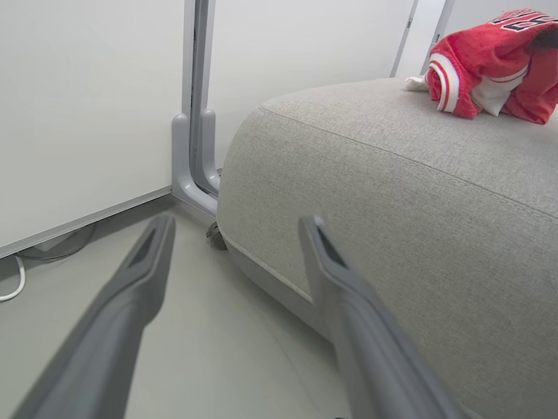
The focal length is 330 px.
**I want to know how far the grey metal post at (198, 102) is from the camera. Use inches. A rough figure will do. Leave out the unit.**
27

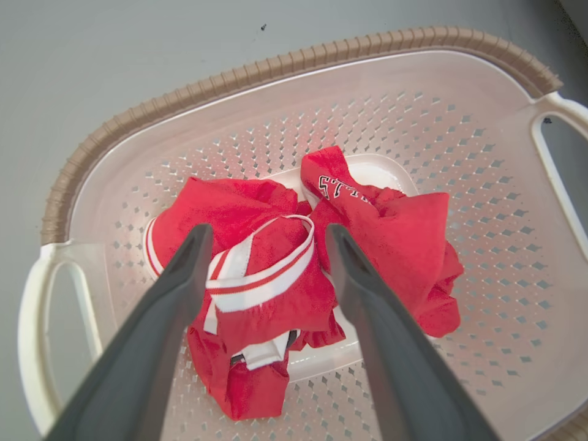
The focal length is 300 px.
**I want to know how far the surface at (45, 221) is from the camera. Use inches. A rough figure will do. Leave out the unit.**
5

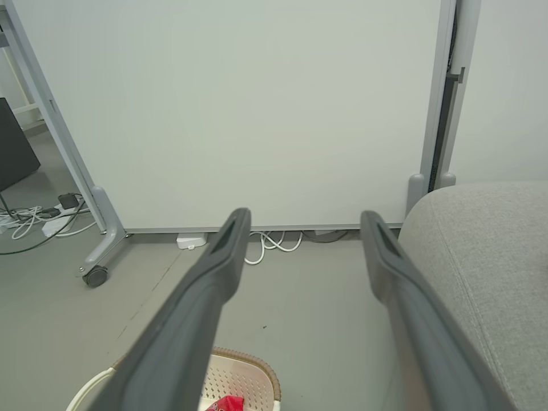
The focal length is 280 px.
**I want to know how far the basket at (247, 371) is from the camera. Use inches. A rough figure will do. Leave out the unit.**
18

